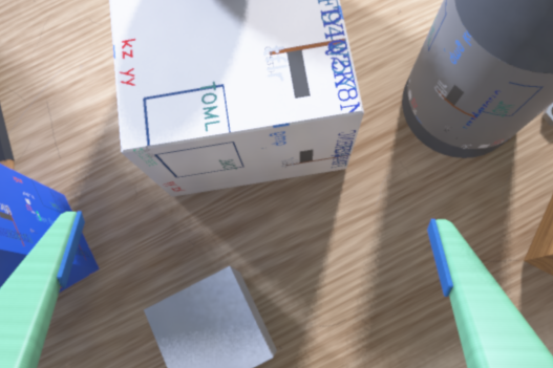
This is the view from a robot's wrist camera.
Would the gripper still be short of the bottle seen at <505, 28> after advancing 0.02 m in the direction it points?
Answer:
yep
Is the gripper lined up with the bottle seen at <505, 28> to within 0.037 m?
Answer:
nope
Approach-axis distance from fingertips to the point at <264, 12>, please. [m]
Answer:
0.084 m
Is the point at <264, 12> on the gripper's line, within 0.02 m?
Answer:
yep
How far apart sideways are the gripper tips and the box seen at <231, 56>, and in what direction (m)?
Answer:
left 0.009 m
Quick one: lateral offset from the jaws to the block seen at <210, 332> (m)?
Answer:
left 0.016 m
gap between jaw tips and the point at <444, 57> (m)?
Answer:
0.094 m
